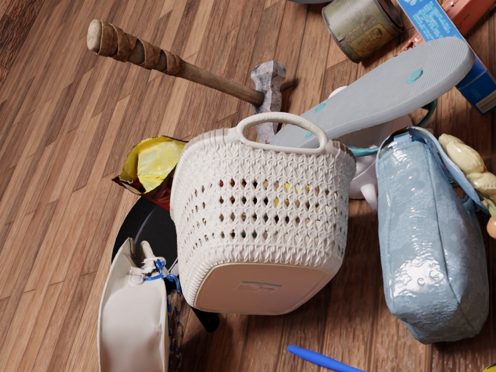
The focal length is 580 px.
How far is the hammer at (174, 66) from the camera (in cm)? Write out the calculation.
Edges: (90, 24), (279, 125)
Real span across the line of sight: about 29.6 cm
Span in pixels = sqrt((279 - 90)^2 + (125 - 24)^2) = 214 px
Distance from the camera = focal length * real span / span in pixels = 580 * 29.6 / 214 = 80.2 cm
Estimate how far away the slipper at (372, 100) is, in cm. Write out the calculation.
Edges: (273, 145), (469, 46)
Real span across the line of sight: about 23.1 cm
Span in pixels = sqrt((469 - 273)^2 + (145 - 46)^2) = 220 px
Distance from the camera = focal length * real span / span in pixels = 580 * 23.1 / 220 = 60.9 cm
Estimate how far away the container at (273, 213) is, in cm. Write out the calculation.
Edges: (264, 112), (264, 315)
Real span across the line of sight: about 21.9 cm
Span in pixels = 315 - 112 = 203 px
Distance from the camera = focal length * real span / span in pixels = 580 * 21.9 / 203 = 62.6 cm
